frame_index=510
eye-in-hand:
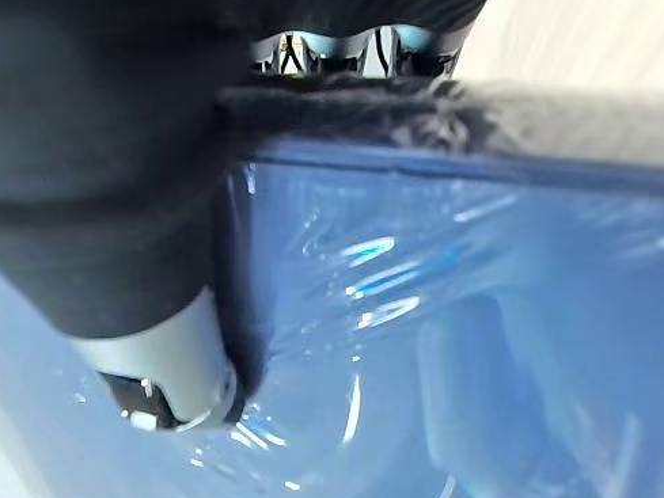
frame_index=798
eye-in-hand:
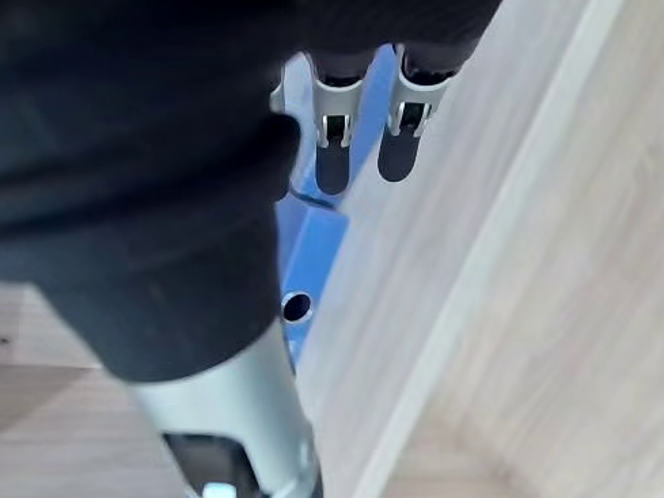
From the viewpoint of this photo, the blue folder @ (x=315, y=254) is 11.6 in away.
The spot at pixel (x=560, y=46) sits 7.2 in from the camera.
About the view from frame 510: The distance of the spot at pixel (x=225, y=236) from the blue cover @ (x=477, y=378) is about 2.6 in.
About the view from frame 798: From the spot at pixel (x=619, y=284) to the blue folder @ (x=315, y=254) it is 15.7 in.
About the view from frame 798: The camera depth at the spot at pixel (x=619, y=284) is 19.8 in.
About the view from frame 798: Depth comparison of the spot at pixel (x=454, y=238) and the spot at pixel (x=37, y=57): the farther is the spot at pixel (x=454, y=238).
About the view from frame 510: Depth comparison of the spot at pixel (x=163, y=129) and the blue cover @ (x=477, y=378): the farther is the blue cover @ (x=477, y=378).
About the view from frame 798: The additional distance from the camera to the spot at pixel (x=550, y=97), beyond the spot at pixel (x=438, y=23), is 4.5 in.
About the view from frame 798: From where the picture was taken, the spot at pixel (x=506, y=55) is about 7.7 in away.
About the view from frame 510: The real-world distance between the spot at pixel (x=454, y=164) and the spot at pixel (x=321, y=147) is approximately 1.0 in.
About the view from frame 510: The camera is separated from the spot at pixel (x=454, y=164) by 3.2 in.
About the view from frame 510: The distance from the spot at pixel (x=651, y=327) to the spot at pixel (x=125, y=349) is 3.7 in.
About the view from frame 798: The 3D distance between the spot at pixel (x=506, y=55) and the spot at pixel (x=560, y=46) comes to 0.8 in.
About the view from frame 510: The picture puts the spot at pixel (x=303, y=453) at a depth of 4.3 in.
